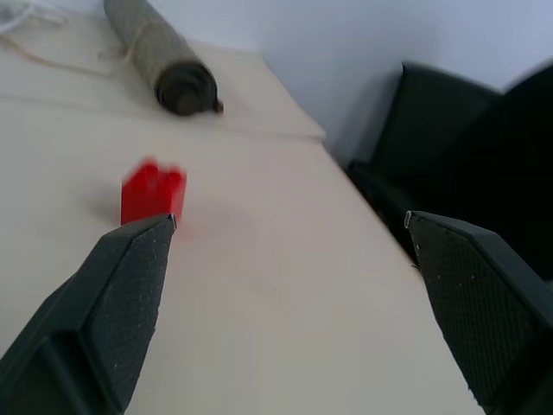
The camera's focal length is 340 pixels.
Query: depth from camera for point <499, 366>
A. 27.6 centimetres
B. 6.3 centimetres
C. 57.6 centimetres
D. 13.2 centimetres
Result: B. 6.3 centimetres
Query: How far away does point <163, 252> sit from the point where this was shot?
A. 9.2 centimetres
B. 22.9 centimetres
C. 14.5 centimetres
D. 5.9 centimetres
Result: A. 9.2 centimetres
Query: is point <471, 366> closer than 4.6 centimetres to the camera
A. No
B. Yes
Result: A. No
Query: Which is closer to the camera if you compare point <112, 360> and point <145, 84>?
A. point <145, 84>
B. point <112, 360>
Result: B. point <112, 360>
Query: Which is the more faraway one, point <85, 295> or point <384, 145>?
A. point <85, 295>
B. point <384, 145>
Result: B. point <384, 145>
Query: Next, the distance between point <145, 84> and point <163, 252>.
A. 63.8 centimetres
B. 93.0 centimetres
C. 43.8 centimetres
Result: C. 43.8 centimetres
